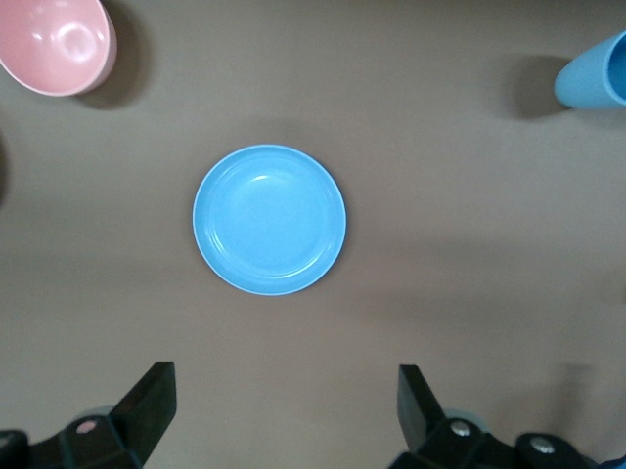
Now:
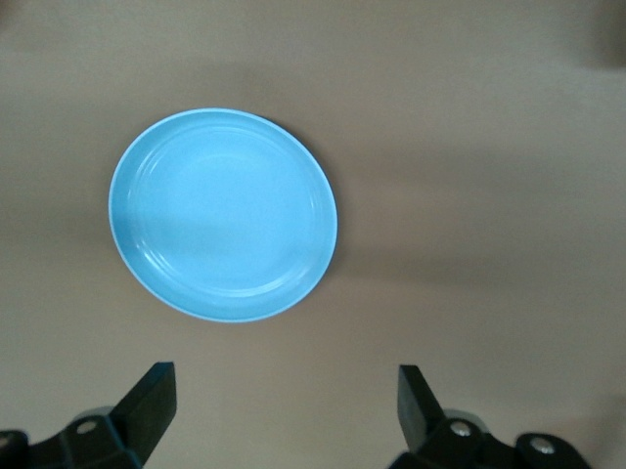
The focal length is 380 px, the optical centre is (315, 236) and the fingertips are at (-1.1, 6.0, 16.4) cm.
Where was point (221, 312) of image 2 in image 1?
[257, 287]
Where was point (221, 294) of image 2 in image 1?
[258, 275]
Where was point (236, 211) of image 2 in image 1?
[275, 215]
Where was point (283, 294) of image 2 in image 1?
[301, 278]
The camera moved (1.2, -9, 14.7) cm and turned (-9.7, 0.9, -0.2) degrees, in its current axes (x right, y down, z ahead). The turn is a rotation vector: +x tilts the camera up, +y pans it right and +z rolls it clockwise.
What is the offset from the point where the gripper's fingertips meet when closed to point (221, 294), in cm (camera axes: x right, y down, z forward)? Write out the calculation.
In image 1: (258, 275)
Lens distortion: small
Without the rotation = (258, 275) rotated by (9.7, -0.9, 0.2) degrees = (252, 210)
Parallax in y = 210 - 294 = -84 px
Pixels from centre = 210 - 236 = -26 px
Depth = (focal length × move down - pixels from centre × move ahead) / parallax = (380 × (-9) - (-26) × 14.7) / (-84) = (-3420 - (-382.2)) / (-84) = -3037.8 / (-84) = 36.2 cm
Right of the camera = (x - centre x) × depth / focal length = (221 - 315) × 36.2 / 380 = -9.0 cm
Down from the camera = (y - centre y) × depth / focal length = (294 - 236) × 36.2 / 380 = 5.5 cm
From the fingertips = (right, down, depth) - fingertips = (-9.0, 5.5, 36.2) - (-1.1, 6.0, 16.4) = (-7.9, -0.5, 19.8) cm
Is that point where the fingertips would close? no
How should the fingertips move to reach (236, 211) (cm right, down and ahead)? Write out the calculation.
In image 1: (275, 215)
Lens distortion: small
Without the rotation = (275, 215) rotated by (9.7, -0.9, 0.2) degrees = (268, 149)
Parallax in y = 149 - 211 = -62 px
Pixels from centre = 149 - 236 = -87 px
Depth = (focal length × move down - pixels from centre × move ahead) / parallax = (380 × (-9) - (-87) × 14.7) / (-62) = (-3420 - (-1278.9)) / (-62) = -2141.1 / (-62) = 34.5 cm
Right of the camera = (x - centre x) × depth / focal length = (236 - 315) × 34.5 / 380 = -7.2 cm
Down from the camera = (y - centre y) × depth / focal length = (211 - 236) × 34.5 / 380 = -2.3 cm
From the fingertips = (right, down, depth) - fingertips = (-7.2, -2.3, 34.5) - (-1.1, 6.0, 16.4) = (-6.1, -8.3, 18.1) cm
Is that point where the fingertips would close? no
